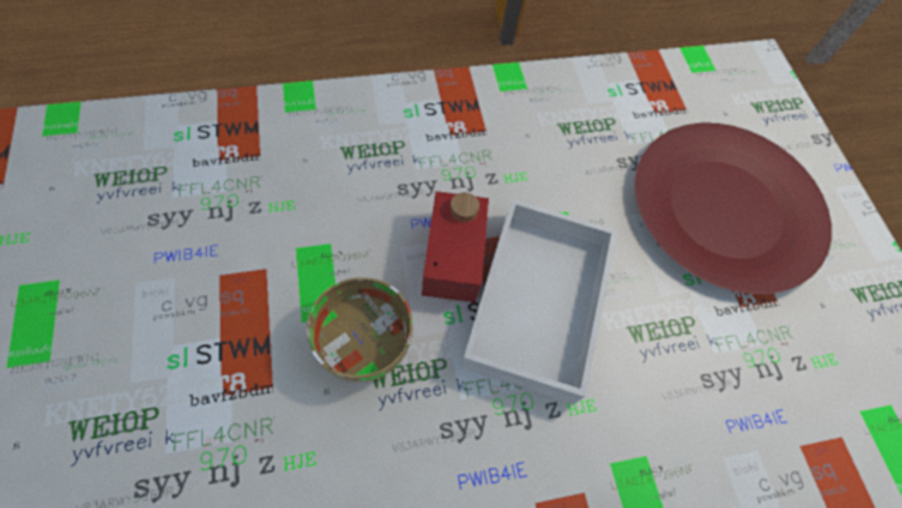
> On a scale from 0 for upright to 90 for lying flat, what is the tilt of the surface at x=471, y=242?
~90°
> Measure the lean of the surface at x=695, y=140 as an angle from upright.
~74°
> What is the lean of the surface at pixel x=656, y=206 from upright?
~73°
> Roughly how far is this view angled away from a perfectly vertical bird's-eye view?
~26°
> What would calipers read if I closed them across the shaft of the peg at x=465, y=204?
~29 mm
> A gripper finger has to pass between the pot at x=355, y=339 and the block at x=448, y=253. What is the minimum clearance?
~25 mm
